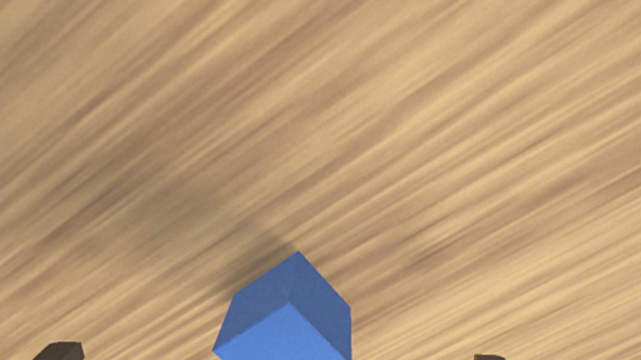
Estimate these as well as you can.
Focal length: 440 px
Is pixel (76, 128) left or right of the robot hand?
1: right 2: left

2: left

Is pixel (627, 227) left or right of the robot hand?
1: left 2: right

2: right

Please find the distance between the cube @ (286, 332) and the gripper's fingertips.
1: 0.5 inches 2: 1.0 inches

1: 0.5 inches

How far must you still advance to be level with pixel (627, 227)?
1: 8.0 inches 2: 1.7 inches 3: 3.7 inches 4: 17.0 inches

2: 1.7 inches

find the forward offset of pixel (76, 128) from the fingertips along the gripper's axis
1: 1.5 inches 2: 2.6 inches

1: 1.5 inches

Seen from my wrist camera, is pixel (627, 227) above or below my line, and how far? Give it in inches.

0.7 inches up

